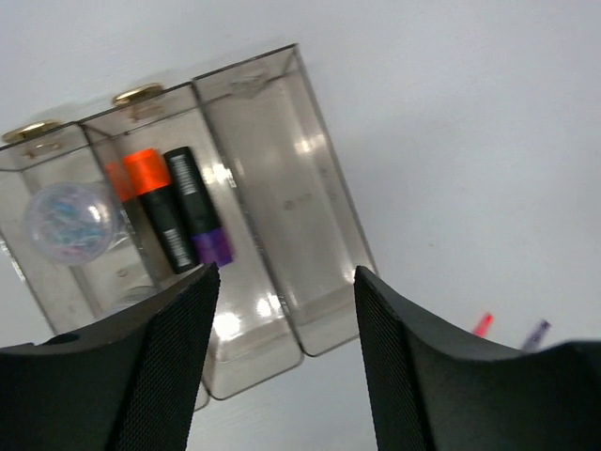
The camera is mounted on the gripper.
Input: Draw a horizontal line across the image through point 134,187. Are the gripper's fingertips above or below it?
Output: below
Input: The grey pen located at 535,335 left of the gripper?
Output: no
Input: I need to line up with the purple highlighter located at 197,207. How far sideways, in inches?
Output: left: 3.1 inches
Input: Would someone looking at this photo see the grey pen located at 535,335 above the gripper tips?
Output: no
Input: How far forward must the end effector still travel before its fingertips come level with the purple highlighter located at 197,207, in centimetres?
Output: 12.4 centimetres
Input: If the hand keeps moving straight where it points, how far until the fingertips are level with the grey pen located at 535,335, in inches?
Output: 3.3 inches
